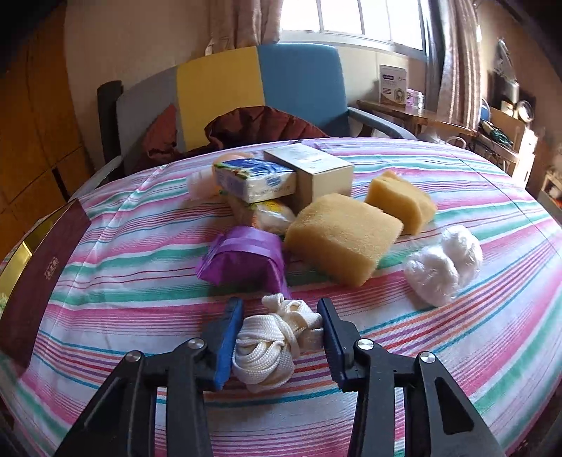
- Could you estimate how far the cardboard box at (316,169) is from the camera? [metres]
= 0.178
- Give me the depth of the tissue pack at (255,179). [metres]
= 0.165
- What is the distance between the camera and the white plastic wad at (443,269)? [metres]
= 0.109
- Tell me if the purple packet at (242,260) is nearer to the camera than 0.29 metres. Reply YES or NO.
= YES
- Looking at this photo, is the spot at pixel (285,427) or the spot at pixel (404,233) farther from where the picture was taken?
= spot at pixel (404,233)
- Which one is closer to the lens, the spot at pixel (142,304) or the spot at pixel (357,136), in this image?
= spot at pixel (142,304)
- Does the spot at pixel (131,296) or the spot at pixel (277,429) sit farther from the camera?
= spot at pixel (131,296)
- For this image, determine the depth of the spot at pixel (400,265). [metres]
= 0.151
